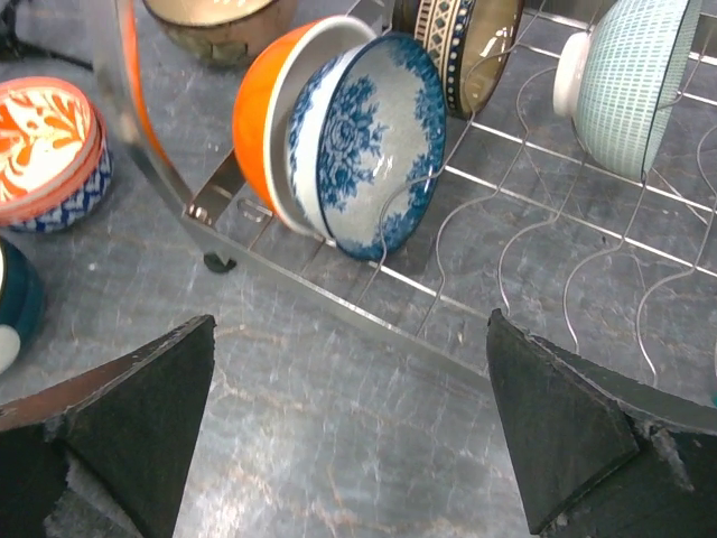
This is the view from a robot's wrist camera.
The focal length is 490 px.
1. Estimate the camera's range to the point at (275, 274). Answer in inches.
The camera is 10 inches from the point at (275, 274).
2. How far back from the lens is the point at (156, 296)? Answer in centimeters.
That's 34 centimeters.
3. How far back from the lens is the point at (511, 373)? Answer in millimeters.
Roughly 125 millimeters from the viewpoint.
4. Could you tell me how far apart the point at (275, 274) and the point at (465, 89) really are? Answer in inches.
6 inches or so.
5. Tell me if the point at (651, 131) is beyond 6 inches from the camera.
Yes
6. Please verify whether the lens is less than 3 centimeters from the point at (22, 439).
No
